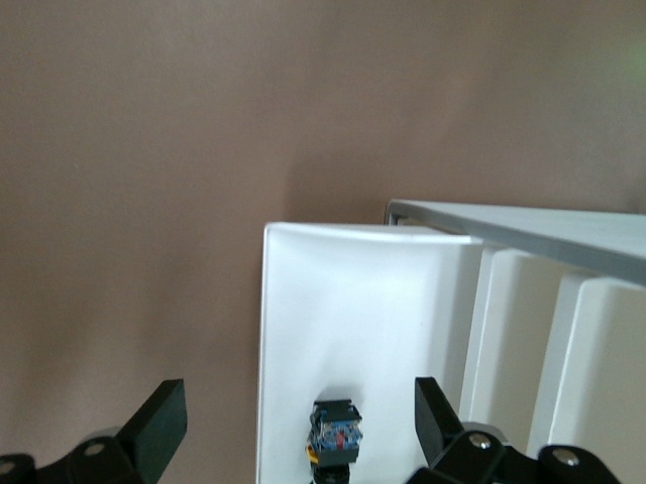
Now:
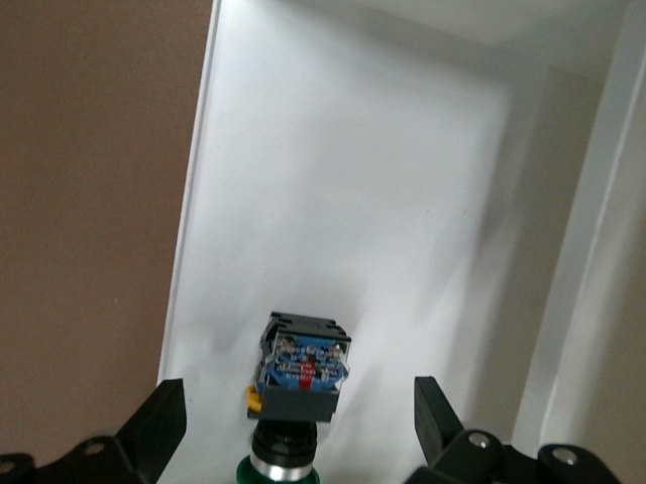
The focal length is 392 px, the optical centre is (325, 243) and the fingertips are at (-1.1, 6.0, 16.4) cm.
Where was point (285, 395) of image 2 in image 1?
[330, 453]
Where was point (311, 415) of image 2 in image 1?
[345, 460]
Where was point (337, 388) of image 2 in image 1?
[358, 444]
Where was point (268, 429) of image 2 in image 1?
[323, 470]
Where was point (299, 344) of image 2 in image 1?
[334, 426]
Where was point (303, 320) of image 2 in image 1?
[333, 406]
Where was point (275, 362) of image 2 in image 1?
[322, 437]
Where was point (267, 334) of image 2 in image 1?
[316, 419]
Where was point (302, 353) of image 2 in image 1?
[336, 430]
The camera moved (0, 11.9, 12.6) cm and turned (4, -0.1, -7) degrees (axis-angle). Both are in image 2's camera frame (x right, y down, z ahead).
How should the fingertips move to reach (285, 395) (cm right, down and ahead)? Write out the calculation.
In image 1: (330, 453)
Lens distortion: small
With the camera's turn undone = (330, 453) rotated by (-4, 0.1, 7) degrees = (302, 489)
Disparity in y = 489 - 395 = 94 px
Pixels from centre = 489 - 243 = 246 px
Depth = (focal length · move down - pixels from centre · move ahead) / disparity = (392 · 11.9 - 246 · 12.6) / 94 = (4664.8 - 3099.6) / 94 = 1565.2 / 94 = 16.7 cm
Right of the camera = (x - centre x) · depth / focal length = (285 - 325) · 16.7 / 392 = -1.7 cm
Down from the camera = (y - centre y) · depth / focal length = (395 - 243) · 16.7 / 392 = 6.5 cm
Offset = (right, down, depth) - fingertips = (-1.7, 6.5, 16.7) - (-1.1, 6.0, 16.4) = (-0.6, 0.5, 0.3) cm
Would the fingertips close on that exact spot? yes
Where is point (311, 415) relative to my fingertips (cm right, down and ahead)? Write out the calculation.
In image 1: (345, 460)
Lens distortion: small
With the camera's turn undone = (345, 460) rotated by (-4, 0.1, 7) degrees = (317, 498)
Disparity in y = 498 - 415 = 83 px
Pixels from centre = 498 - 243 = 255 px
Depth = (focal length · move down - pixels from centre · move ahead) / disparity = (392 · 11.9 - 255 · 12.6) / 83 = (4664.8 - 3213) / 83 = 1451.8 / 83 = 17.5 cm
Right of the camera = (x - centre x) · depth / focal length = (311 - 325) · 17.5 / 392 = -0.6 cm
Down from the camera = (y - centre y) · depth / focal length = (415 - 243) · 17.5 / 392 = 7.7 cm
Offset = (right, down, depth) - fingertips = (-0.6, 7.7, 17.5) - (-1.1, 6.0, 16.4) = (0.5, 1.7, 1.1) cm
Would the fingertips close on that exact spot? no
